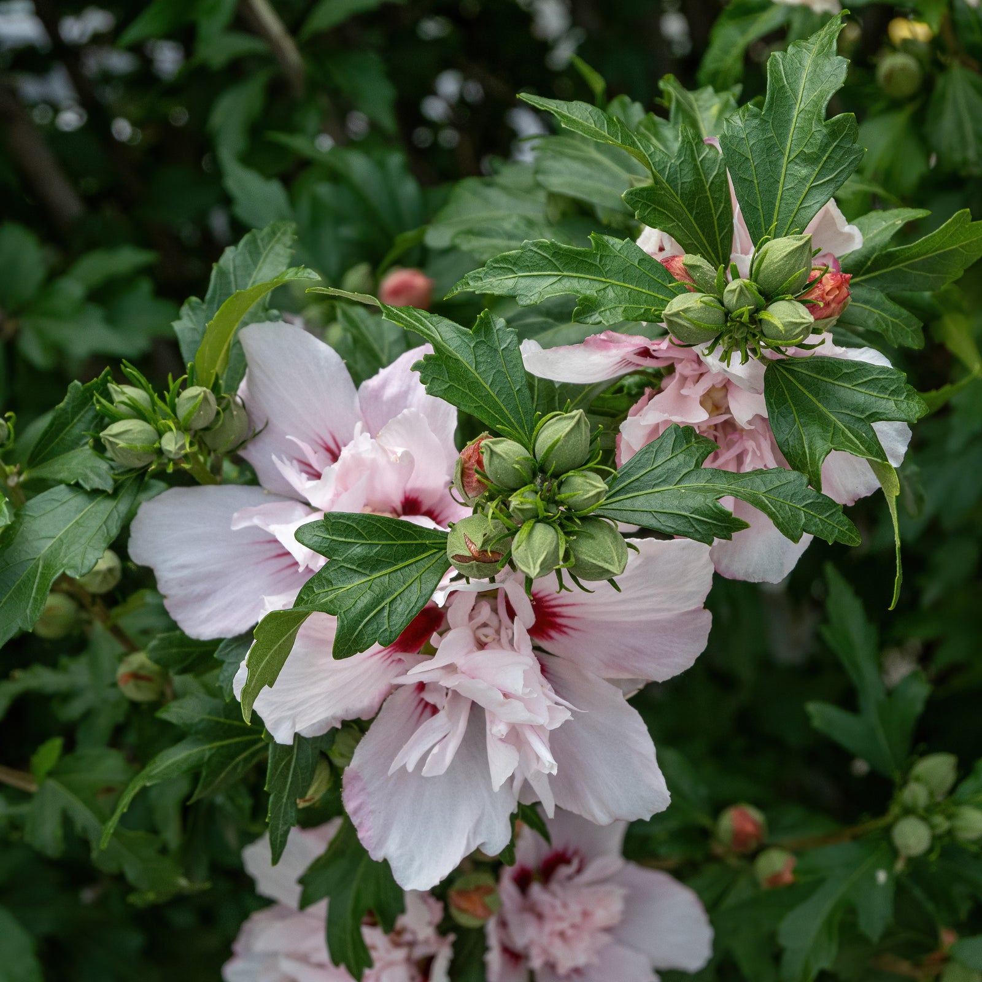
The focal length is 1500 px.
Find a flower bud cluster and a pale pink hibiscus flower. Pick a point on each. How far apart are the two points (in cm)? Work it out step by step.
Flower bud cluster: pixel (754, 299), depth ≈ 31.2 cm
Pale pink hibiscus flower: pixel (500, 708), depth ≈ 30.9 cm
Difference across the image ≈ 10.0 cm
Depth difference = 31.2 - 30.9 = 0.3 cm
Distance = √(difference across the image² + depth difference²) = √(10.0² + 0.3²) = 10.0 cm
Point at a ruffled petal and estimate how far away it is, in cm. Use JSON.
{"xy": [631, 614], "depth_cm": 32.9}
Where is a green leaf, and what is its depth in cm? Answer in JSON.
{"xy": [699, 489], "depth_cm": 30.8}
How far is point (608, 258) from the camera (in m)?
0.33
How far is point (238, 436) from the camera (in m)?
0.36
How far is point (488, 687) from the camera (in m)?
0.31
